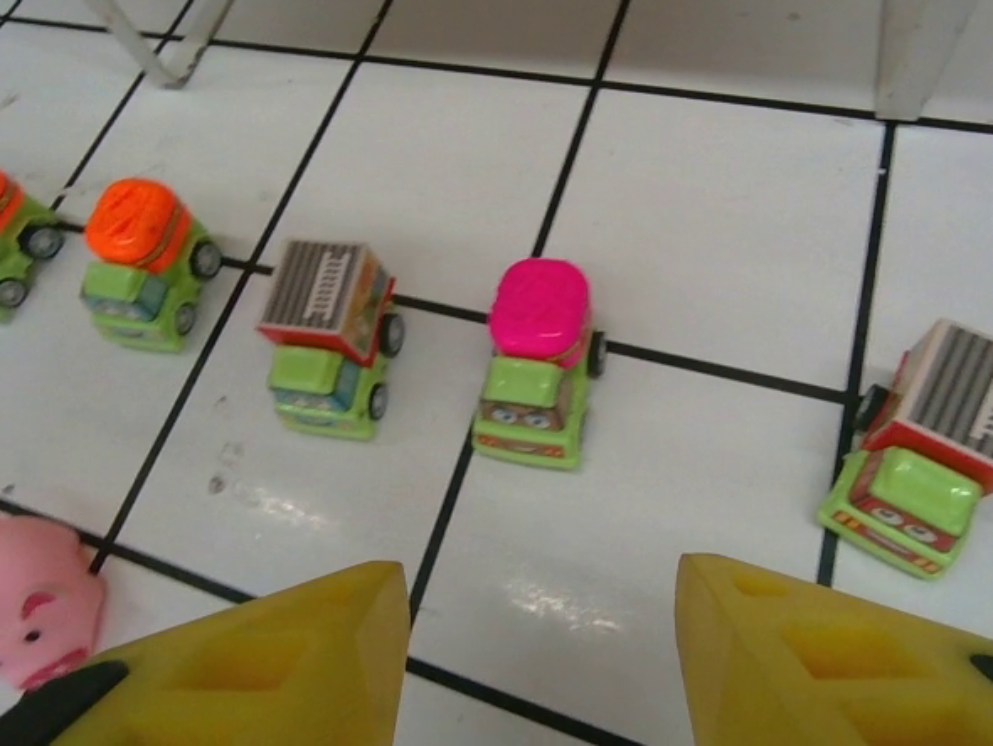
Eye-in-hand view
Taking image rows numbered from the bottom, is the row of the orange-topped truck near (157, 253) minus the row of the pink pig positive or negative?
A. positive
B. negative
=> A
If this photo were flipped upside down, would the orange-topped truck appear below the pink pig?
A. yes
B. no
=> A
